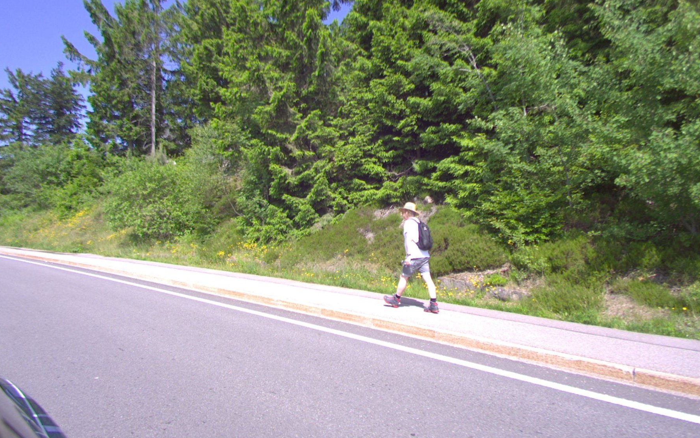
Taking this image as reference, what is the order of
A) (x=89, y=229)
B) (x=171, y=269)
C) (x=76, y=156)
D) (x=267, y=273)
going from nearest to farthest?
(x=267, y=273), (x=171, y=269), (x=89, y=229), (x=76, y=156)

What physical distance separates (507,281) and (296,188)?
883cm

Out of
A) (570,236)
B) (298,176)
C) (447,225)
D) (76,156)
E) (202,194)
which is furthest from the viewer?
(76,156)

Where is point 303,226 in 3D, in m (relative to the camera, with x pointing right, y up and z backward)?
(-1.78, -0.29, -14.82)

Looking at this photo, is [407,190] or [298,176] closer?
[407,190]

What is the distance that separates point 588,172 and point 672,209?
2.34 metres

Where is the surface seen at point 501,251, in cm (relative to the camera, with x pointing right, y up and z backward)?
(333, -68, -873)

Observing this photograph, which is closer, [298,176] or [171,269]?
[171,269]

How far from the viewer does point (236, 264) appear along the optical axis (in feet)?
45.1

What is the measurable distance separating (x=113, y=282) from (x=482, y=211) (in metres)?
9.57

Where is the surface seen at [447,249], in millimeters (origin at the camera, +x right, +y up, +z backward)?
(2382, -728, -9706)

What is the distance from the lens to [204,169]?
16783 millimetres

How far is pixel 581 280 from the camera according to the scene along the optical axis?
7.12 meters

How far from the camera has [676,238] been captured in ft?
24.0

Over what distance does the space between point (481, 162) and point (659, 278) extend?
14.5ft

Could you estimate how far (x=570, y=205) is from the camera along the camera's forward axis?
28.6 ft

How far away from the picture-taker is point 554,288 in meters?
7.04

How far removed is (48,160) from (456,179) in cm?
3536

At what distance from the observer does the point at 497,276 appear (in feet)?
26.2

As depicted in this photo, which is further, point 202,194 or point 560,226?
point 202,194

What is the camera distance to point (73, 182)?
94.3 feet

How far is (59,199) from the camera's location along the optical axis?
97.3ft

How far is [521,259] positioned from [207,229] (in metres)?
13.6
